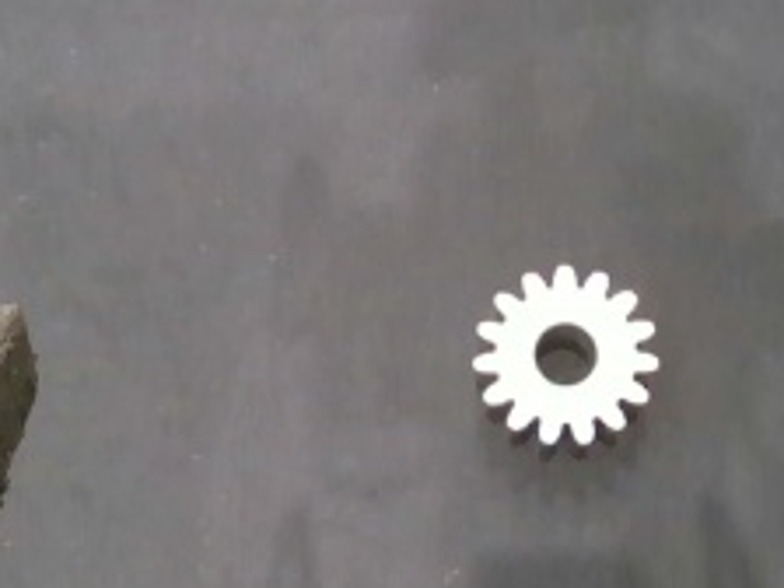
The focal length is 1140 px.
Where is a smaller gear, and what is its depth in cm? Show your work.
Position in the image: (565, 358)
Endpoints: (488, 342), (650, 374)
Apparent size = √((650 − 488)² + (374 − 342)²) = 165 px
Actual size ≈ 3.8 cm
Distance = focal length × actual size ÷ apparent size = 1140 × 3.8 ÷ 165 = 26.3 cm
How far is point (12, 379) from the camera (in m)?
0.120
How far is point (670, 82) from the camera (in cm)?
29.9
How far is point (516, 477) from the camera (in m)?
0.289
